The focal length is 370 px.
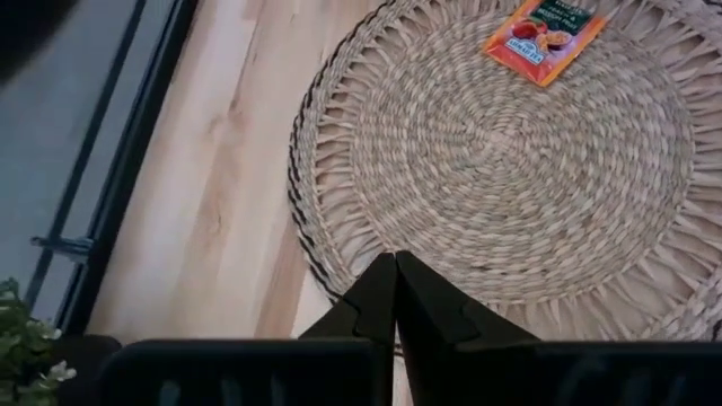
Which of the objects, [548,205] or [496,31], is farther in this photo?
[496,31]

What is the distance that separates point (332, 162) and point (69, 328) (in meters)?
0.304

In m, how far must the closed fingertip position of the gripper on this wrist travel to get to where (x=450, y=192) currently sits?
0.193

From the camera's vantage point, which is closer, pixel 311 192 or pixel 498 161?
pixel 498 161

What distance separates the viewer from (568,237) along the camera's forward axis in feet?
0.849

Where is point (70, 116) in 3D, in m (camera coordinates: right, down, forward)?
(-0.379, -0.116, 0.469)

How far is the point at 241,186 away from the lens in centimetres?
35.5

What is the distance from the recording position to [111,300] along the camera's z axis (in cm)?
36.5

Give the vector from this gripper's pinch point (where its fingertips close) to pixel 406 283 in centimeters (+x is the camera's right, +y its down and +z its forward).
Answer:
(0.0, -0.1, -2.4)

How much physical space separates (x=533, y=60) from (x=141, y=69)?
1.376 ft

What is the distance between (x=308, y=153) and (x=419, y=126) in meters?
0.103

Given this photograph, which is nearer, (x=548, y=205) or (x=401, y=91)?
(x=548, y=205)

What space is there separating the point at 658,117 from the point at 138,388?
33.5 centimetres

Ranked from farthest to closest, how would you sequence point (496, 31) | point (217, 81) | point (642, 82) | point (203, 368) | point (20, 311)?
1. point (217, 81)
2. point (496, 31)
3. point (642, 82)
4. point (20, 311)
5. point (203, 368)

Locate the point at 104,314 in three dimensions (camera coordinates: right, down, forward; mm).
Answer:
(-259, 108, 363)

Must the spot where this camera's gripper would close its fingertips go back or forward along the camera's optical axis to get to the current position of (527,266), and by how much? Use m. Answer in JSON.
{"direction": "forward", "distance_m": 0.152}

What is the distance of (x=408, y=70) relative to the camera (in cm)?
32.9

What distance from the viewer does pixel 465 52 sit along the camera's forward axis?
1.041ft

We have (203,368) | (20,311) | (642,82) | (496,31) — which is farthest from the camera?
(496,31)

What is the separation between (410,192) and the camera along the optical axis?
11.84 inches

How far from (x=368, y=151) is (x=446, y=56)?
10.9cm

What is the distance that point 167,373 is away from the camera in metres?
0.036

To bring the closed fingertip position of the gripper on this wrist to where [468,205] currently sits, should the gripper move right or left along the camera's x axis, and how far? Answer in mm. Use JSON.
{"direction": "right", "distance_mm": 72}

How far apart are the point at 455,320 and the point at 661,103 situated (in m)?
0.297

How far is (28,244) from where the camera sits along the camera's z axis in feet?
1.260

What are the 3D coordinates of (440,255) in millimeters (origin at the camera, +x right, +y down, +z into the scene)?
(59, 38, 281)

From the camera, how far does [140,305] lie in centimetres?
35.4
